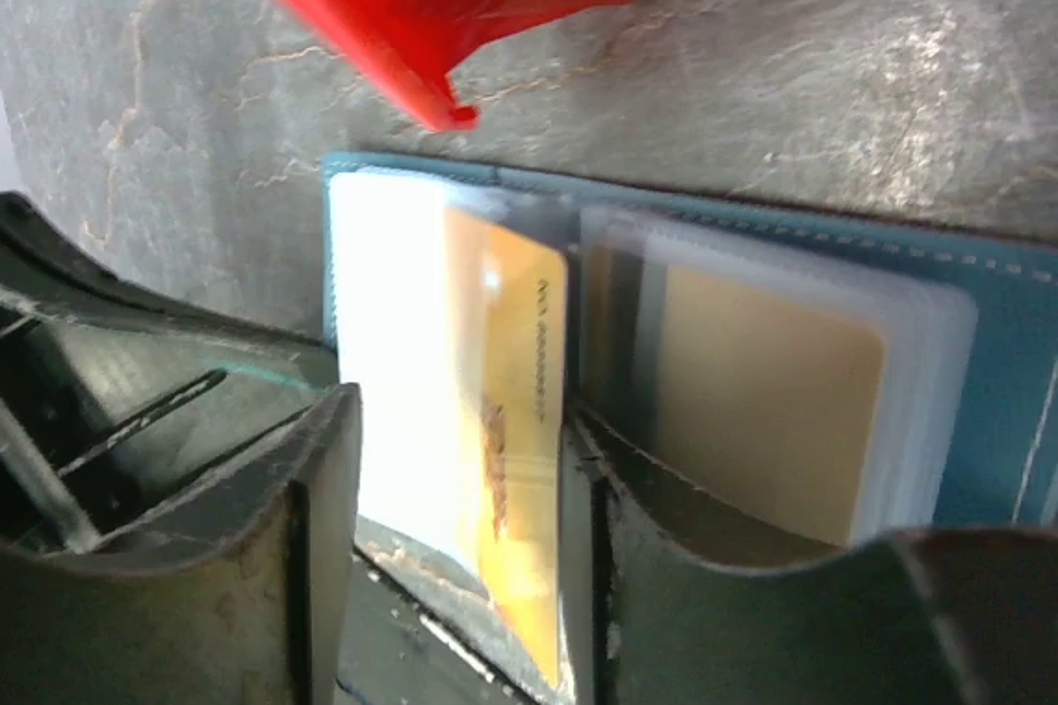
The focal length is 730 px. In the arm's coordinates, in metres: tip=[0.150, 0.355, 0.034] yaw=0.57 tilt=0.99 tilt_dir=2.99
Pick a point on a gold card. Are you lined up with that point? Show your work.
Gold card: pixel (507, 279)
Where the gripper would land if it went straight down: (478, 393)
Gap right in the image: about 0.011 m
Gap up in the image: about 0.027 m
Image right, in the arm's axes = (cos(yaw), sin(yaw)) = (cos(0.57), sin(0.57)) = (0.842, 0.540)
Image up, in the arm's axes = (-sin(yaw), cos(yaw)) = (-0.540, 0.842)
Move = gap right * image right + gap up * image up = 0.011 * (0.842, 0.540) + 0.027 * (-0.540, 0.842) = (-0.005, 0.029) m
Goal = tip + move = (0.150, 0.355) + (-0.005, 0.029) = (0.145, 0.384) m
Distance to move = sqrt((-0.005)^2 + 0.029^2) = 0.029 m
Lined up (within 0.02 m)? 0.029 >= 0.02, so no
